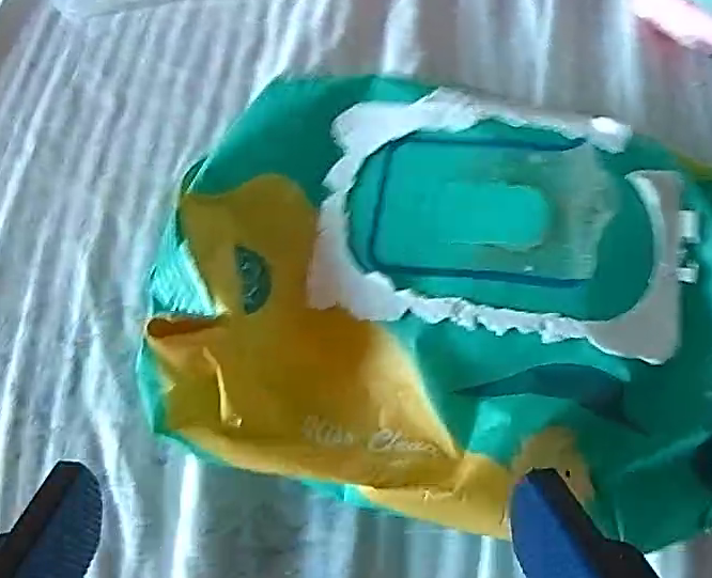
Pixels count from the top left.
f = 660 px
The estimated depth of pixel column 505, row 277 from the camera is 13.6 cm.
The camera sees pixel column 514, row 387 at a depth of 12.8 cm.
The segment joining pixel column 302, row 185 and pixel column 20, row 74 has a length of 13.7 cm.
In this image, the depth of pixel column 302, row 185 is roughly 14.8 cm.
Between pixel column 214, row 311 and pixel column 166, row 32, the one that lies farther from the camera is pixel column 166, row 32.
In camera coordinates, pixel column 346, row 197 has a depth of 14.6 cm.
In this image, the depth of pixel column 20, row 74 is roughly 20.9 cm.
